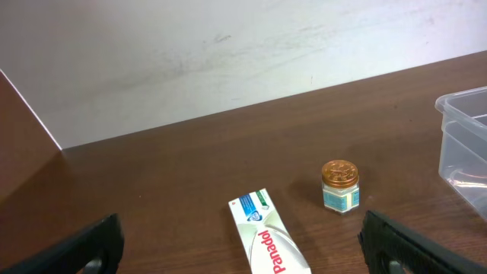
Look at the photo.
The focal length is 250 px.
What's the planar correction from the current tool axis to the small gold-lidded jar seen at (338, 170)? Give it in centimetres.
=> right: 10.7 cm, down: 8.3 cm
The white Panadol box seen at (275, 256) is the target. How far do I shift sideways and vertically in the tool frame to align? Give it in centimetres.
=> right: 3.0 cm, down: 13.1 cm
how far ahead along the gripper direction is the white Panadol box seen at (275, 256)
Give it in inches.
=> ~3.5 in
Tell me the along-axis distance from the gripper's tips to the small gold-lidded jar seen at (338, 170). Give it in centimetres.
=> ~16.2 cm
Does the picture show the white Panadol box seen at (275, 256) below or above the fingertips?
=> below
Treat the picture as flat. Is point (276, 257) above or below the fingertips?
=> below
